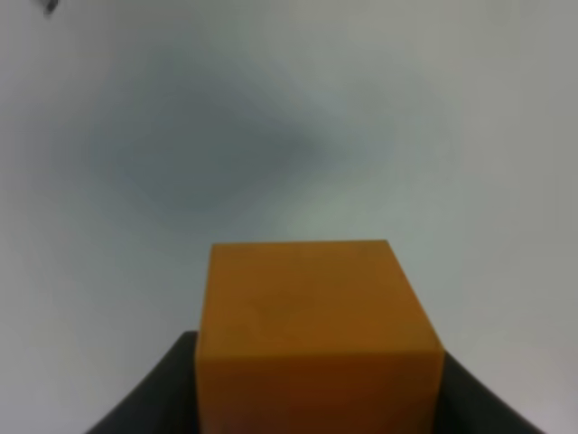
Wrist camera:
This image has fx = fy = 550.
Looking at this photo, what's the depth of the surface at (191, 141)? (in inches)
10.4 in
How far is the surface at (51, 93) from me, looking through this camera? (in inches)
10.1 in
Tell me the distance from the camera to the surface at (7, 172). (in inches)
10.4 in
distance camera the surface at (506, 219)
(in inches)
11.0 in
